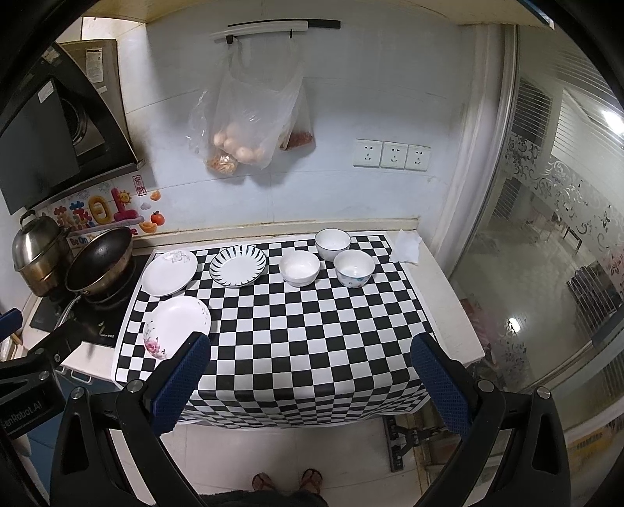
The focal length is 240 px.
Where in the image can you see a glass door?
[546,242]

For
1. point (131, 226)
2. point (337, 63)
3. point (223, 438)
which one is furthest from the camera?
point (223, 438)

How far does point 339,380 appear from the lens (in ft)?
1.47

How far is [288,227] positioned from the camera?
79.6 centimetres

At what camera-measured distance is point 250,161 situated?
1.834 ft

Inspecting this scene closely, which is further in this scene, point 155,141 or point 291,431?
point 291,431

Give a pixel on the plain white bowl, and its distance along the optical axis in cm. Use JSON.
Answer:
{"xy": [299, 267], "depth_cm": 65.4}

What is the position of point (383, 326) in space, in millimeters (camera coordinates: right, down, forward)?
(176, 152, 544)

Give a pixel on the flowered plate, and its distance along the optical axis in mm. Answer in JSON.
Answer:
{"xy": [178, 326], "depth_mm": 531}

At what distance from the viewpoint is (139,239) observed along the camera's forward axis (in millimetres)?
750

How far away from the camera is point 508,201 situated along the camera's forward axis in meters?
0.47

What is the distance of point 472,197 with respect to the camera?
22.75 inches

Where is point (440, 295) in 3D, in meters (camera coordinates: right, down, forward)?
(0.375, 0.093, 0.609)

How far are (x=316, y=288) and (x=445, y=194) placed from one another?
0.52m

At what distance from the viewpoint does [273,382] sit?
44.5 centimetres

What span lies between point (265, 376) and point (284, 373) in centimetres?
4.1

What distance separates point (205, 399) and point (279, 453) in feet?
2.36

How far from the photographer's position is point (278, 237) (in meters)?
0.80

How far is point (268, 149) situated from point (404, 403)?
30.64 inches

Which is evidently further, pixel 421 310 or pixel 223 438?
pixel 223 438
